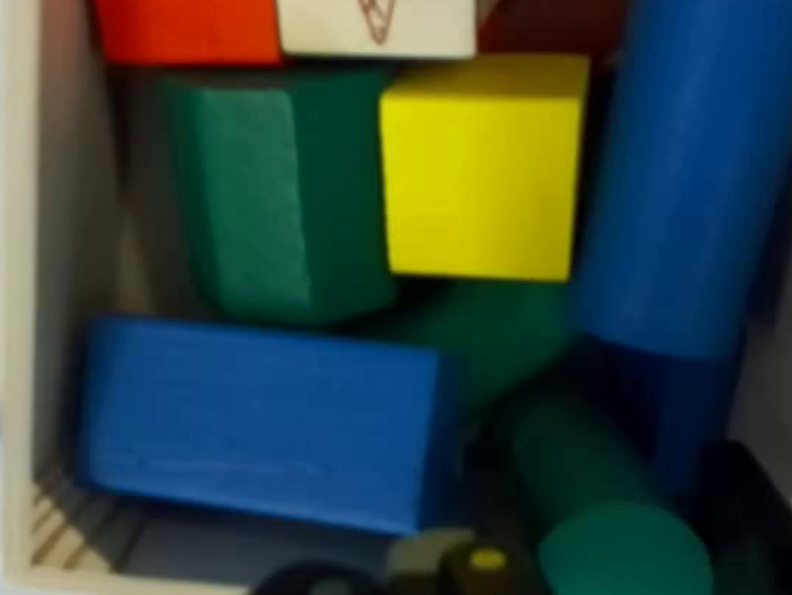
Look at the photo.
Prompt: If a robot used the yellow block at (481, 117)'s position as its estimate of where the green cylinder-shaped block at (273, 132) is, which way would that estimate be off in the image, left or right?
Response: Right.

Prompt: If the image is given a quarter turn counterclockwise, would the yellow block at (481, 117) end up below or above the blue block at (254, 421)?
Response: Above.

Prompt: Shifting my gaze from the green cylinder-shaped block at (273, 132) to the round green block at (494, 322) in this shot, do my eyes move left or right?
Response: Right.

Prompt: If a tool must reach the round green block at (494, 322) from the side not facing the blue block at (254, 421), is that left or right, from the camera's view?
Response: Right.

